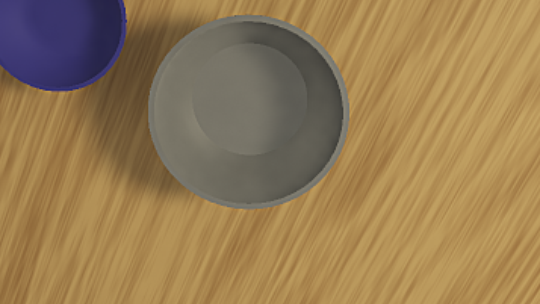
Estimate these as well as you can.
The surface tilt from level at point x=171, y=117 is 61°.
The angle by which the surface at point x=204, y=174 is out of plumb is 24°.
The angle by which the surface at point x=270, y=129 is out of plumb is 90°.
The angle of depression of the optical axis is 71°.
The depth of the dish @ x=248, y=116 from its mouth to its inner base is 4.2 cm.
